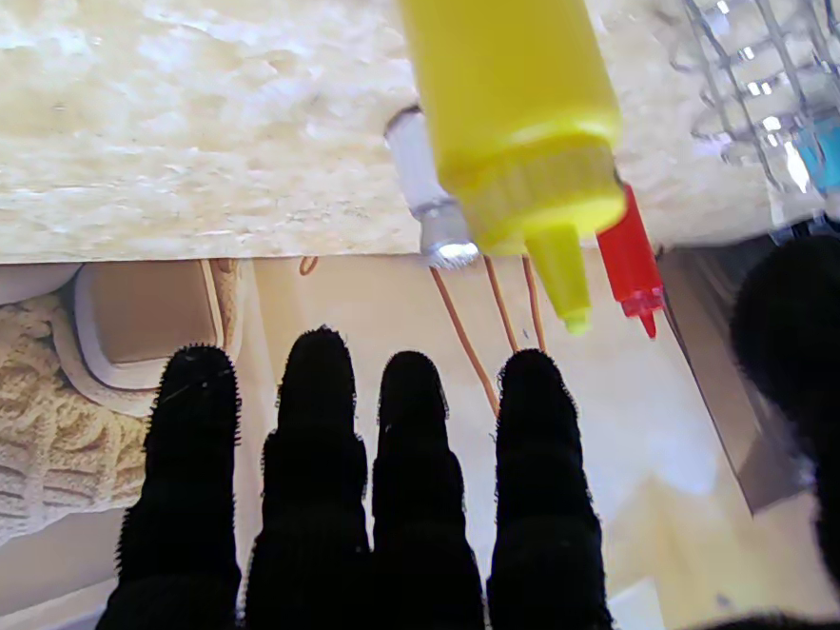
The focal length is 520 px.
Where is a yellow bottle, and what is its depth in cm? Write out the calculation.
Pixel: (520, 106)
Endpoints: (436, 159), (621, 118)
Apparent span = √((621 - 436)² + (159 - 118)²) = 189 px
Real span ≈ 4.3 cm
Distance = focal length · real span / apparent span = 520 · 4.3 / 189 = 11.8 cm
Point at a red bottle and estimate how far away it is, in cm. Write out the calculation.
Pixel: (634, 277)
Endpoints: (607, 271), (654, 257)
Apparent span = √((654 - 607)² + (271 - 257)²) = 49 px
Real span ≈ 4.7 cm
Distance = focal length · real span / apparent span = 520 · 4.7 / 49 = 49.9 cm
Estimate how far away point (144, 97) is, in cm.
24.6
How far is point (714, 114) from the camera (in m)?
0.407
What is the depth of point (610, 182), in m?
0.115
